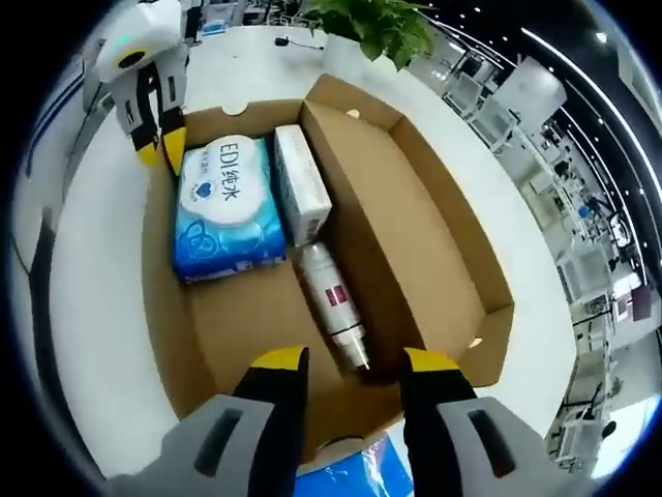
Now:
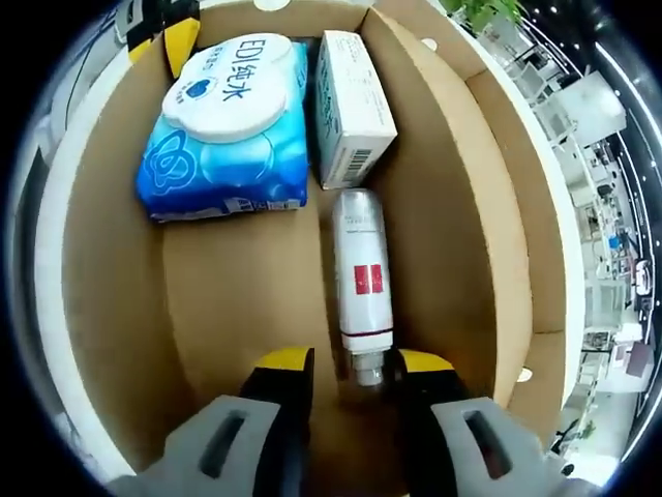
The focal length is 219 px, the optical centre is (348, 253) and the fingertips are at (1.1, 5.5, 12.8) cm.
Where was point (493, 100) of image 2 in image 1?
[412, 142]
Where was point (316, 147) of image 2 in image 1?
[285, 219]
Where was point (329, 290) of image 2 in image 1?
[312, 308]
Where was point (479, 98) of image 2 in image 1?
[401, 143]
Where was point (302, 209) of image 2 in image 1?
[283, 262]
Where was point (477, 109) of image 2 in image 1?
[399, 155]
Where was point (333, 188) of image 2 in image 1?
[301, 245]
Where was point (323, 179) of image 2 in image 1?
[294, 240]
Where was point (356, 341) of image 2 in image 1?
[340, 336]
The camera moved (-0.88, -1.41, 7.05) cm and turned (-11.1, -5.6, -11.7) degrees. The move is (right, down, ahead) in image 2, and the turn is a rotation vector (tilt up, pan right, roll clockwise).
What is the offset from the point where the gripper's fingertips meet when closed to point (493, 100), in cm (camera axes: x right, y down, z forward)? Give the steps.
In image 1: (412, 142)
Lens distortion: too large to triangulate
Depth ≈ 15.3 cm
Right of the camera ≈ 15.8 cm
Down from the camera ≈ -16.5 cm
From the fingertips = (right, down, depth) - fingertips = (15.8, -16.5, 15.3) - (1.1, 5.5, 12.8) = (14.7, -22.0, 2.5) cm
Between the fingers? no
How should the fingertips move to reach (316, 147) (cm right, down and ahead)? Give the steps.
In image 1: (285, 219)
Lens distortion: too large to triangulate
Depth ≈ 13.4 cm
Right of the camera ≈ -2.2 cm
Down from the camera ≈ -7.1 cm
From the fingertips = (right, down, depth) - fingertips = (-2.2, -7.1, 13.4) - (1.1, 5.5, 12.8) = (-3.3, -12.6, 0.6) cm
Between the fingers? no
